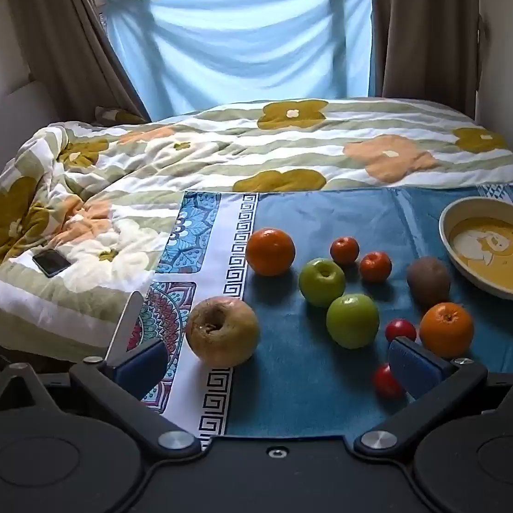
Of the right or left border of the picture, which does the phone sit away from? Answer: right
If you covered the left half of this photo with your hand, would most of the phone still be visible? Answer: no
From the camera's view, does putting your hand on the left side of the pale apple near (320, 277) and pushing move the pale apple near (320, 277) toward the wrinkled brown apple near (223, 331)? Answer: no
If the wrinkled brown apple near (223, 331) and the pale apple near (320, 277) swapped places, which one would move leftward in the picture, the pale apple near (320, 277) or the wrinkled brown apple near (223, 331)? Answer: the pale apple
